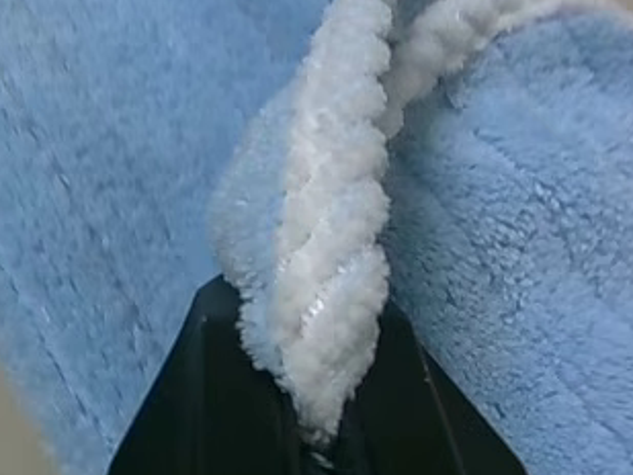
Say whether the spot at pixel 351,267 sits closer to the lens than the spot at pixel 507,222 does. True or false?
=> true
Work out which of the spot at pixel 238,461 and the spot at pixel 576,91 is closer to the camera. Answer in a sentence.
=> Depth-wise, of the spot at pixel 238,461 and the spot at pixel 576,91, the nearer is the spot at pixel 238,461.
Find the depth of the spot at pixel 152,390. I need it in cm. Answer in a sentence.
=> In this image, the depth of the spot at pixel 152,390 is roughly 6.8 centimeters.
Depth reading at the spot at pixel 74,258 (cm)? Answer in a sentence.
=> Seen from the camera, the spot at pixel 74,258 lies at a depth of 9.9 centimeters.
If I drew a straight line from the spot at pixel 238,461 to the spot at pixel 507,222, how long would it be (cm)? Answer in a sentence.
=> As the crow flies, the spot at pixel 238,461 to the spot at pixel 507,222 is 5.3 centimeters.
what depth is the spot at pixel 361,175 at
I need it in cm. Answer in a sentence.
=> The range from the camera to the spot at pixel 361,175 is 7.7 centimeters.
